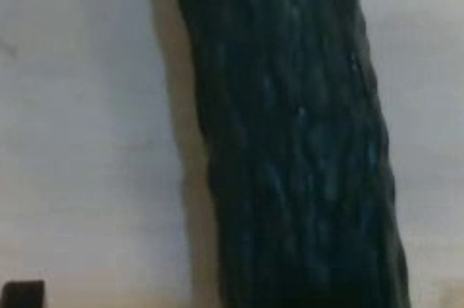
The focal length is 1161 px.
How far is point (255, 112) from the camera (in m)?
0.206
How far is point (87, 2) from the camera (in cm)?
24.0
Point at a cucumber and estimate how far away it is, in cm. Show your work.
Position in the image: (277, 76)
Edges: (195, 83), (368, 51)
Span in the image = sqrt((368 - 195)**2 + (83 - 51)**2) = 176 px
Physical span ~ 3.1 cm
Depth = focal length * physical span / span in the image = 1161 * 3.1 / 176 = 20.4 cm
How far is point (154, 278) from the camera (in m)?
0.231
